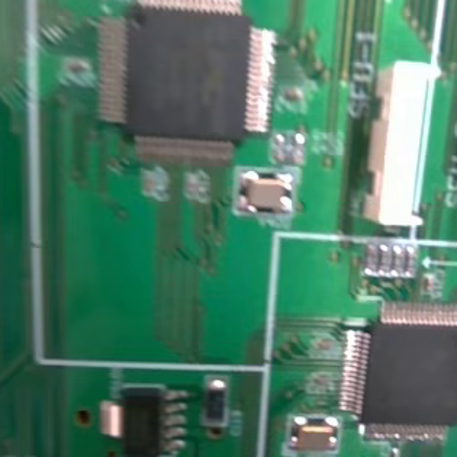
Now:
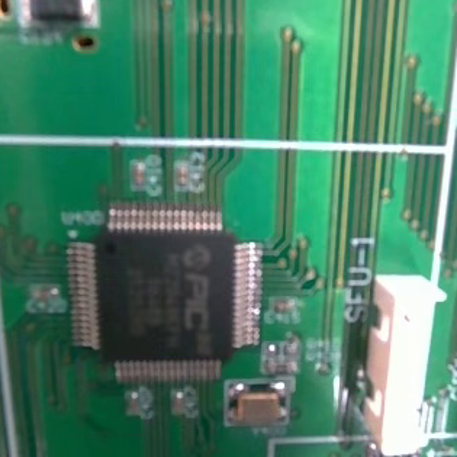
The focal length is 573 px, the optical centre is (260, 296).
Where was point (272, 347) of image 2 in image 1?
[280, 137]
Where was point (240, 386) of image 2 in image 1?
[249, 174]
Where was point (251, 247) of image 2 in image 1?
[265, 34]
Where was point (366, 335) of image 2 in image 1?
[368, 130]
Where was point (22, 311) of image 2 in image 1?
[55, 82]
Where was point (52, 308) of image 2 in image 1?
[83, 81]
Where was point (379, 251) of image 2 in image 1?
[381, 48]
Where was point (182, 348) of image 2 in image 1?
[198, 125]
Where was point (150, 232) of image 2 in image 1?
[175, 10]
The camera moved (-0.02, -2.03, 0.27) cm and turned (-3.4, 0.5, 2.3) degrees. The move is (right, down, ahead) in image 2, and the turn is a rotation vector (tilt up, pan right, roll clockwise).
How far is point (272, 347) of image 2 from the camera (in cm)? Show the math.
Same point in image 1: (280, 137)
Lens distortion: small
Without the rotation = (280, 137) rotated by (3.4, -0.5, -2.3) degrees = (268, 99)
Parallax in y = 99 − 347 = -248 px
Pixels from centre = 99 − 296 = -197 px
Depth = (focal length × move down − pixels from centre × move ahead) / parallax = (573 × (-2.03) − (-197) × 0.27) / (-248) = (-1163.19 − (-53.19)) / (-248) = -1110 / (-248) = 4.5 cm
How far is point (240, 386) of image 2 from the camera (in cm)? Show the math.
Same point in image 1: (249, 174)
Lens distortion: small
Without the rotation = (249, 174) rotated by (3.4, -0.5, -2.3) degrees = (238, 139)
Parallax in y = 139 − 386 = -247 px
Pixels from centre = 139 − 296 = -157 px
Depth = (focal length × move down − pixels from centre × move ahead) / parallax = (573 × (-2.03) − (-157) × 0.27) / (-247) = (-1163.19 − (-42.39)) / (-247) = -1120.8 / (-247) = 4.5 cm
